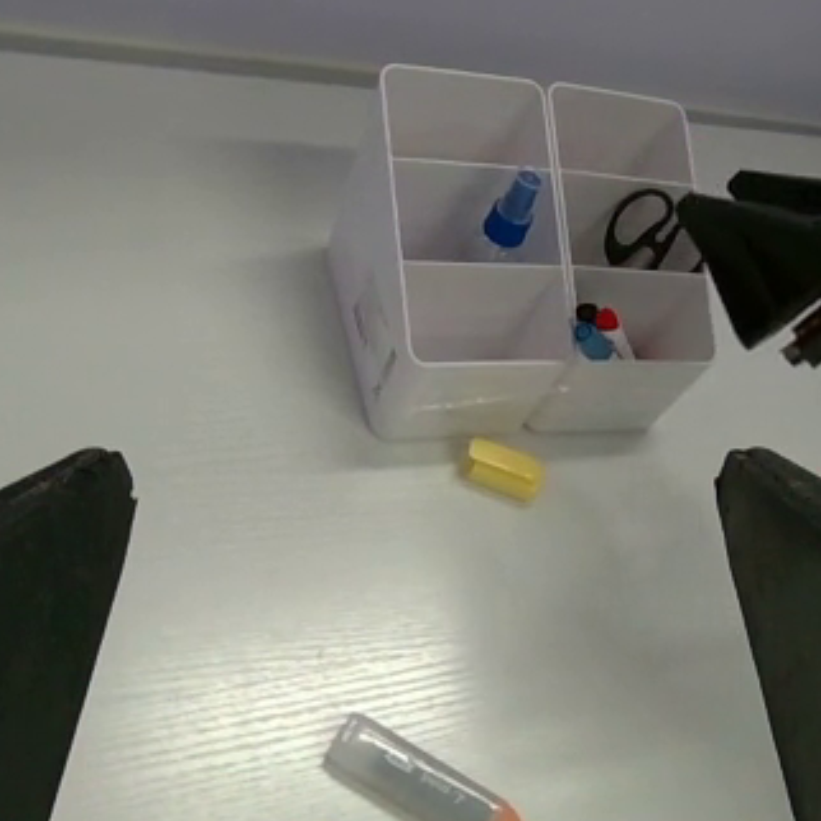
Project the fingertip-to-blue cap at (508,223) vector onto the approach axis: how long is it, in centimetres?
28.9 centimeters

How far ahead of the fingertips is the white plastic organiser tray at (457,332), measured along the gripper's pointing direction, in centimetres?
26.6 centimeters

how far is the yellow eraser at (501,470) away from the gripper tips
Use centimetres.
37.6 centimeters

Does the end effector have to travel left to line up with the blue cap at (508,223)? True or false?
false

What lateral offset do the fingertips have to make up to be aligned with the white plastic organiser tray, in centimetres?
right by 0.5 centimeters

